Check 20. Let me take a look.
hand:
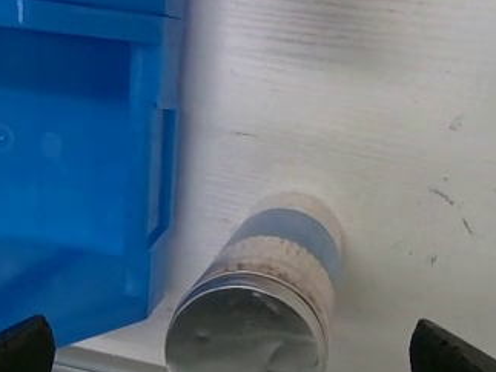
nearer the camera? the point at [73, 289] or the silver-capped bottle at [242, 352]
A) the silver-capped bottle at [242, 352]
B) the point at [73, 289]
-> A)
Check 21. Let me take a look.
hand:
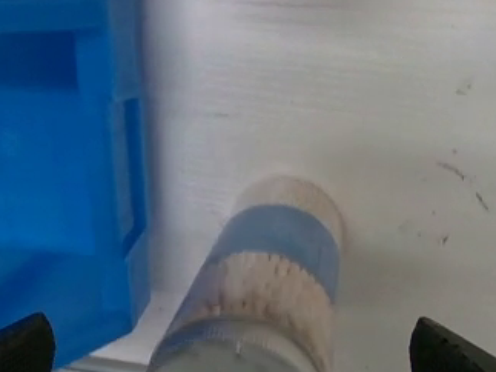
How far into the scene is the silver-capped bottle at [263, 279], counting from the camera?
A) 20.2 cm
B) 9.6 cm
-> A)
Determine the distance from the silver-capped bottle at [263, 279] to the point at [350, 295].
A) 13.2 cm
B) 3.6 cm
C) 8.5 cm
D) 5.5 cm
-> A)
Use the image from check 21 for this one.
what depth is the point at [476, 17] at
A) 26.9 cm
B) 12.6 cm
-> A)
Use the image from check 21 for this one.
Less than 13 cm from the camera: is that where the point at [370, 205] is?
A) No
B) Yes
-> A)
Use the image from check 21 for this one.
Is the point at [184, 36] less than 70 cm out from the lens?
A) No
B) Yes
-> B)
